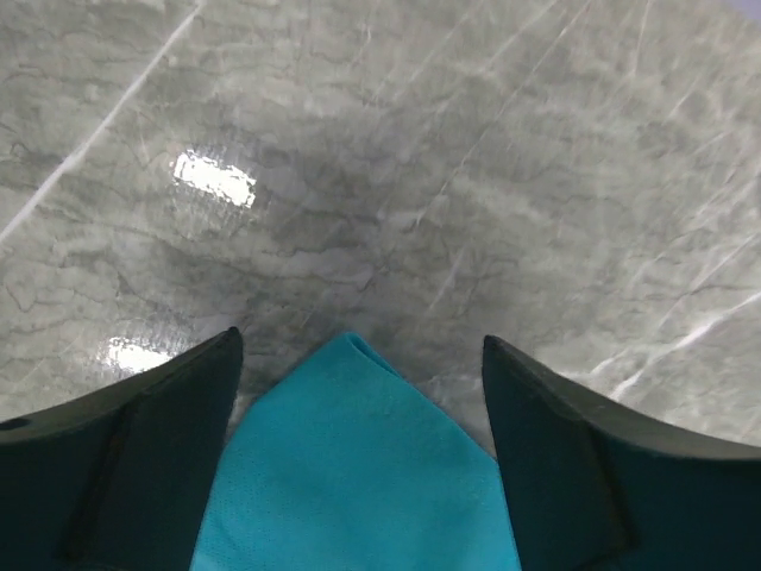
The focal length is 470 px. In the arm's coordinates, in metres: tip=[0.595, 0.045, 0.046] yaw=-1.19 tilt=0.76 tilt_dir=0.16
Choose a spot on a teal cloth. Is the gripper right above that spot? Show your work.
Teal cloth: at (345, 475)
Going straight down, the gripper lands at: (350, 327)
Gap right in the picture ~ -0.002 m
Gap up in the picture ~ -0.056 m
Picture right, in the arm's axes = (cos(yaw), sin(yaw)) = (cos(-1.19), sin(-1.19)) = (0.372, -0.928)
Picture up, in the arm's axes = (-sin(yaw), cos(yaw)) = (0.928, 0.372)
Move = gap right * picture right + gap up * picture up = -0.002 * (0.372, -0.928) + (-0.056) * (0.928, 0.372) = (-0.053, -0.019) m
Goal = tip + move = (0.595, 0.045) + (-0.053, -0.019) = (0.542, 0.026) m
Length of the move = sqrt((-0.053)**2 + (-0.019)**2) = 0.056 m
Lined up (within 0.02 m)? 0.056 >= 0.02, so no
